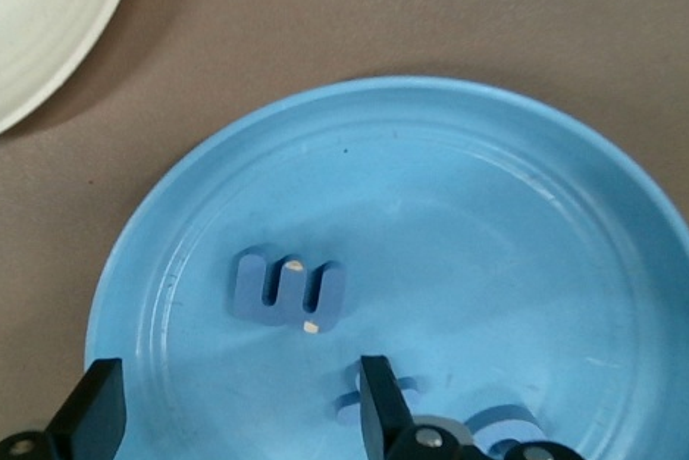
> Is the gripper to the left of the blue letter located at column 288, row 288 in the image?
yes
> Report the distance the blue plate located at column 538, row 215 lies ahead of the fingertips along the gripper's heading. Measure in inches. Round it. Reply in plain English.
In the pointing direction, the distance still to close between the jaws and the blue plate located at column 538, row 215 is 1 inch.
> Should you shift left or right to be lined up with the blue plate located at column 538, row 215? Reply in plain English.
For alignment with the blue plate located at column 538, row 215, the direction of travel is right.
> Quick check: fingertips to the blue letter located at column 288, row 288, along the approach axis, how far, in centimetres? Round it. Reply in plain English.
The approach-axis offset between the TCP and the blue letter located at column 288, row 288 is 3 centimetres.
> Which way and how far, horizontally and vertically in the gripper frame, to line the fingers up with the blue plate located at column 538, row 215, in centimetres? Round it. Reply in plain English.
To center the blue plate located at column 538, row 215 on the tool axis, the gripper moves 10 centimetres to the right and 4 centimetres up.
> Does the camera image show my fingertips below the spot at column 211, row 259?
Yes.
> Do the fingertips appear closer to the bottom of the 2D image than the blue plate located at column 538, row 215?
Yes.
